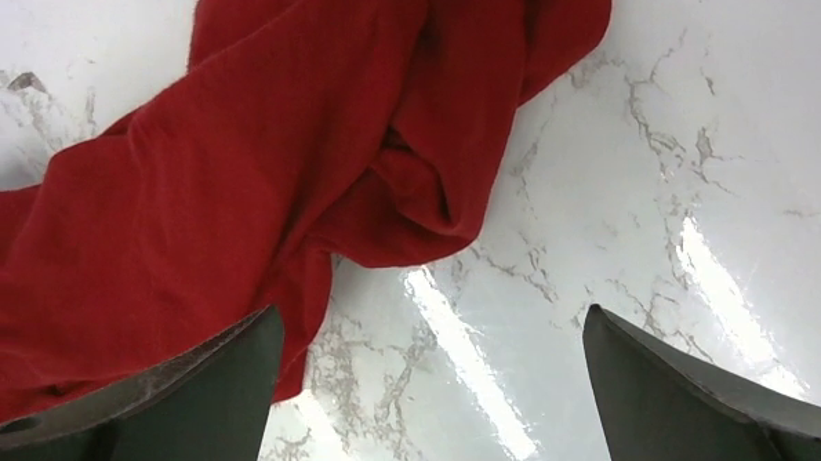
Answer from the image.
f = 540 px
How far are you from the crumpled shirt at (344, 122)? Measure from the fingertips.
0.079 meters.
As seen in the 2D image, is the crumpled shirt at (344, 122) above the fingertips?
Yes.
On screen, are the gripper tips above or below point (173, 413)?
Above.
